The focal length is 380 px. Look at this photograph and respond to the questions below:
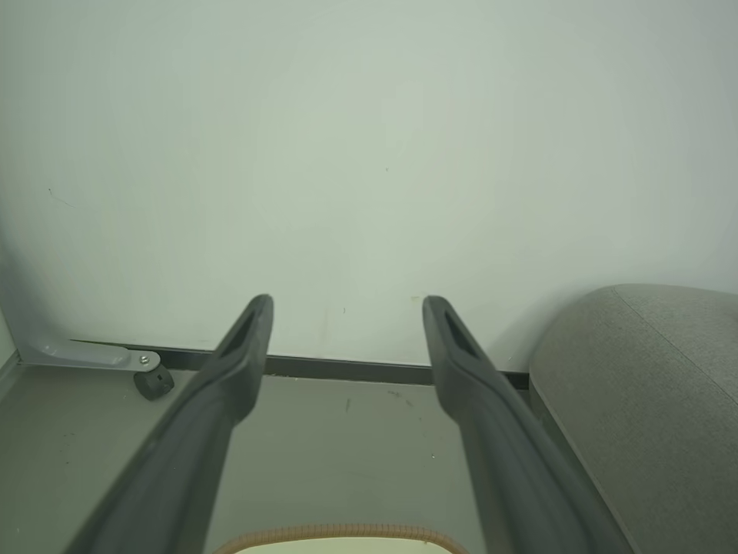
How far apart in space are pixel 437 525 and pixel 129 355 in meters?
0.54

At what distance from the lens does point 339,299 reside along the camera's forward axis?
629 millimetres

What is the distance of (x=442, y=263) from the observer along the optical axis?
0.62 metres

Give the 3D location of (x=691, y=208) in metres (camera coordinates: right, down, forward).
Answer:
(0.529, -0.113, 0.617)

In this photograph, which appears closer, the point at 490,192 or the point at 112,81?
the point at 112,81

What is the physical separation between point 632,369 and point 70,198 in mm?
794

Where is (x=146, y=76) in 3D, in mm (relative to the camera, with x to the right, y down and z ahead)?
(-258, -233, 405)

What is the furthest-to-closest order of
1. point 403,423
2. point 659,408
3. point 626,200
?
point 403,423 → point 626,200 → point 659,408

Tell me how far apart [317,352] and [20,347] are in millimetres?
465

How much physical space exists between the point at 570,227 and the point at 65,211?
751 mm

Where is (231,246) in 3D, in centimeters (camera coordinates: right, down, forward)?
(-20.4, -4.5, 54.5)

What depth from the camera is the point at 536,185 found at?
0.56 metres

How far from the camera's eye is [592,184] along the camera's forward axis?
570 millimetres

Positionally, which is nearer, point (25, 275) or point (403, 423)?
point (25, 275)

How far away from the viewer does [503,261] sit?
63.2 cm

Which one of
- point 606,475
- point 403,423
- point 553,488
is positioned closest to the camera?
point 553,488

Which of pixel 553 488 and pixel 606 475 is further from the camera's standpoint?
pixel 606 475

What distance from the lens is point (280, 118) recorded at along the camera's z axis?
1.490 ft

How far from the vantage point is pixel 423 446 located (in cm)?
64.9

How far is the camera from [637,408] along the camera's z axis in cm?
50.0

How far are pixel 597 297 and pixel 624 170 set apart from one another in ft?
0.65

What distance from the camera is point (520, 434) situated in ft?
0.26

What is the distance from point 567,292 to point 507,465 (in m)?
0.70
